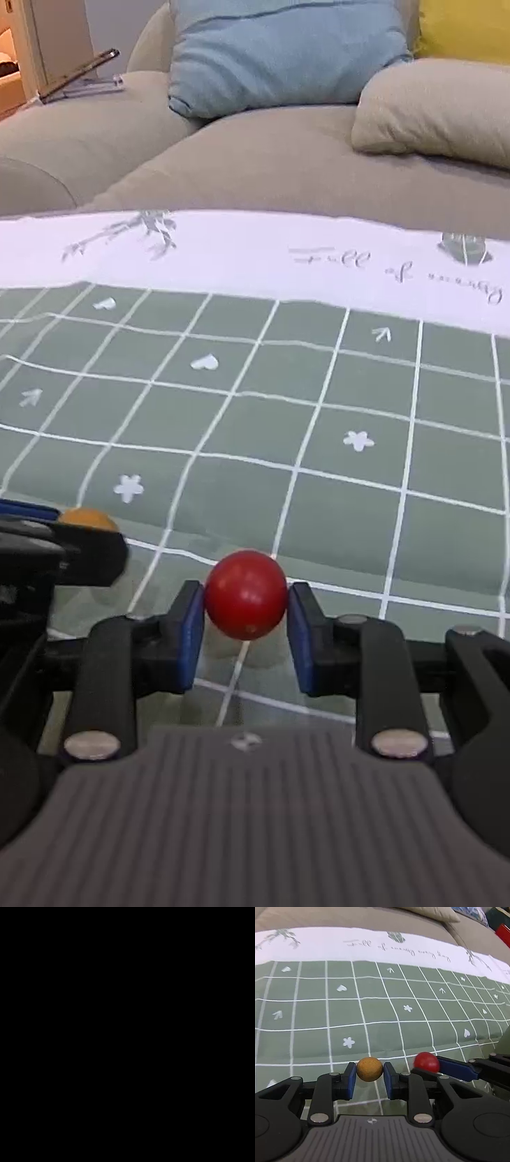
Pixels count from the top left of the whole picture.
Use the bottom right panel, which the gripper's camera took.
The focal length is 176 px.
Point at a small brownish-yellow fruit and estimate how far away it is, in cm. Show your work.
Pixel: (369, 1069)
Endpoints: (369, 1056), (369, 1082)
Span in the image = 1082 - 1056 = 26 px
Physical span: about 2.1 cm
Distance = focal length * physical span / span in the image = 176 * 2.1 / 26 = 14.2 cm
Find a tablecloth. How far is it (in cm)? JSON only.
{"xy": [314, 1021], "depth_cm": 22.2}
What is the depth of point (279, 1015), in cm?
21.5
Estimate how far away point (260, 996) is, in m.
0.225
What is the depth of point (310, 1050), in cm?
19.8
